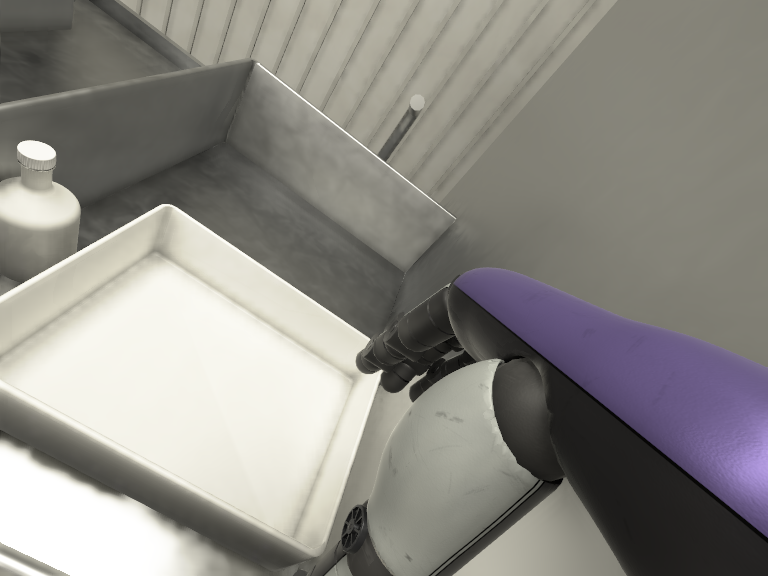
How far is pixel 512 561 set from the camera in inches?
10.48

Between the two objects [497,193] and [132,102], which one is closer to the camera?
[132,102]

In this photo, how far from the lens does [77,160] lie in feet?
2.02

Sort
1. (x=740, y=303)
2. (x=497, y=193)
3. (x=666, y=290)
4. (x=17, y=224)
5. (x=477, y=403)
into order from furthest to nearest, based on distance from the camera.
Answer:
(x=497, y=193), (x=17, y=224), (x=666, y=290), (x=740, y=303), (x=477, y=403)

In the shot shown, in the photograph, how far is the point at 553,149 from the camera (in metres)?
0.71

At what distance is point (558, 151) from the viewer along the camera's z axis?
2.229 ft

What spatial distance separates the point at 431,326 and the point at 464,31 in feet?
7.25

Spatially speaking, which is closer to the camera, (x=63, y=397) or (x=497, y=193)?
(x=63, y=397)

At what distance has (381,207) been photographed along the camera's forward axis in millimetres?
1066

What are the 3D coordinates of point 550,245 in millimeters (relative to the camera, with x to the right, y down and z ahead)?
(216, -55, 495)

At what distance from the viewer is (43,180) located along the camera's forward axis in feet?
1.61

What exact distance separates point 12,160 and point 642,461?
73.0cm

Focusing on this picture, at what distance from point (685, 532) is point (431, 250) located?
99.7 cm

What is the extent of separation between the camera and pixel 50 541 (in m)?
0.43

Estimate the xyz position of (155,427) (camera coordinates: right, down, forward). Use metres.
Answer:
(-0.331, 0.202, 0.552)

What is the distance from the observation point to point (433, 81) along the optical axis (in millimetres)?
2117

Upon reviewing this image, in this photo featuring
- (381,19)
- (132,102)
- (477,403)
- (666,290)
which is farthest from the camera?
(381,19)

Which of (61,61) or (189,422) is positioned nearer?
(189,422)

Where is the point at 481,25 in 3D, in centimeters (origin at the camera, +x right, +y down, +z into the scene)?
(48.9, -131.8, 191.3)

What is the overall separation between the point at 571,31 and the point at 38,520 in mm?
2450

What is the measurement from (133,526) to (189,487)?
0.442ft

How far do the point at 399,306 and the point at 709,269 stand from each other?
733 millimetres

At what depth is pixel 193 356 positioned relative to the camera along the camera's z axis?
2.119ft
